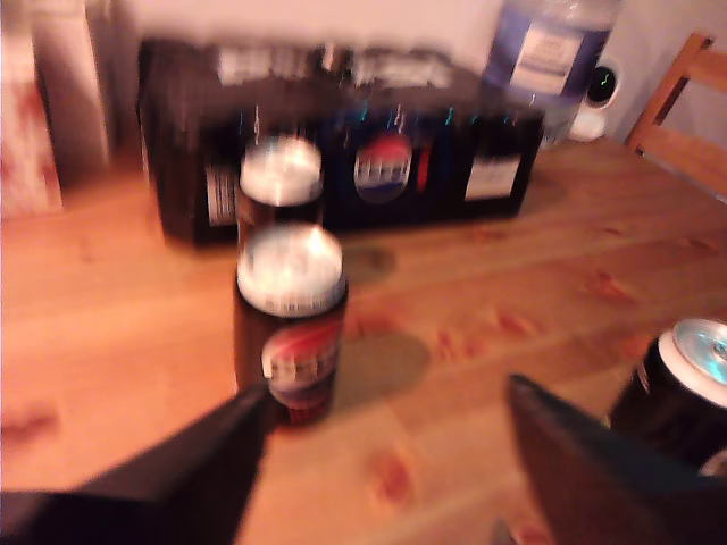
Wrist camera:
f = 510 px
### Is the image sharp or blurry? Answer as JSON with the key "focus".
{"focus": "blurry"}

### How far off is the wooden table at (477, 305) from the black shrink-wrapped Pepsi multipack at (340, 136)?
I'd say 19.3 cm.

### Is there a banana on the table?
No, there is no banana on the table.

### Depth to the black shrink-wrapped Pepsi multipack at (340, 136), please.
Looks like 44.9 cm.

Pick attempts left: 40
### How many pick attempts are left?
40 pick attempts

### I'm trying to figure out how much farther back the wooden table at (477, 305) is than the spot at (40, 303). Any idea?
The wooden table at (477, 305) sits 7.4 cm further back.

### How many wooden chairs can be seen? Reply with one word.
One

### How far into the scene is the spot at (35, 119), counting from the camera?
Roughly 43.0 cm.

